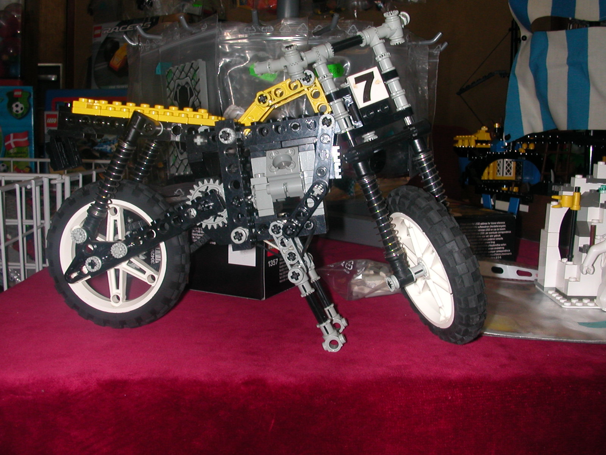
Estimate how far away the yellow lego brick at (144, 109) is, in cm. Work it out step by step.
Edge pixels: (72, 105), (223, 119)
Real size ~ 8.2 cm
Apparent size = sqrt((223 - 72)**2 + (119 - 105)**2) = 152 px
Focal length ~ 650 px
Depth = focal length * real size / apparent size = 650 * 8.2 / 152 = 35.1 cm
